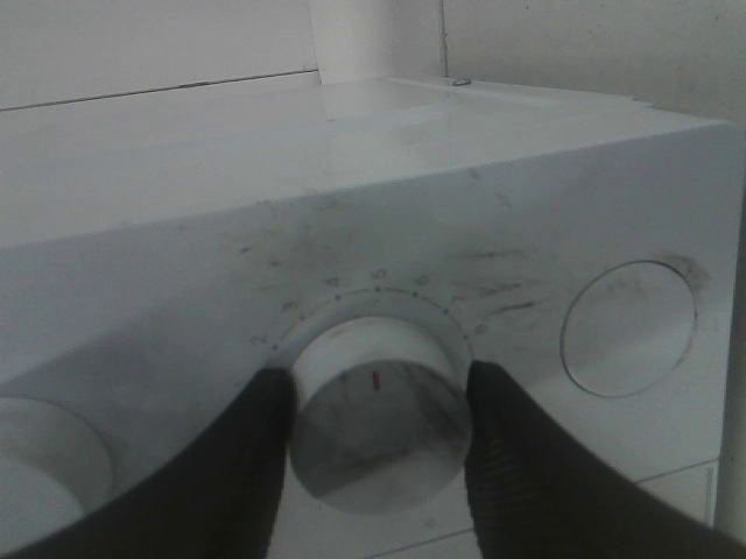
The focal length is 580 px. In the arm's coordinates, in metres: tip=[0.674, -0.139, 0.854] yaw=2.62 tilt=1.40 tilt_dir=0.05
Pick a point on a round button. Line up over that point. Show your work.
Round button: at (630, 328)
Spot straight below the gripper: (373, 407)
Error right in the image ≈ -0.009 m, ignoring height (the point only appears right of the landing spot because of the viewpoint)
Error up in the image ≈ -0.004 m
Image right, in the arm's axes = (cos(yaw), sin(yaw)) = (cos(2.62), sin(2.62)) = (-0.867, 0.498)
Image up, in the arm's axes = (-sin(yaw), cos(yaw)) = (-0.498, -0.867)
Move = error right · image right + error up · image up = -0.009 · (-0.867, 0.498) + (-0.004) · (-0.498, -0.867) = (0.010, -0.001) m
New position = tip + move = (0.674, -0.139) + (0.010, -0.001) = (0.684, -0.140) m
Distance to move = √(0.010² + (-0.001)²) = 0.010 m
Lined up before the move (within 0.02 m)? 0.010 < 0.02, so yes
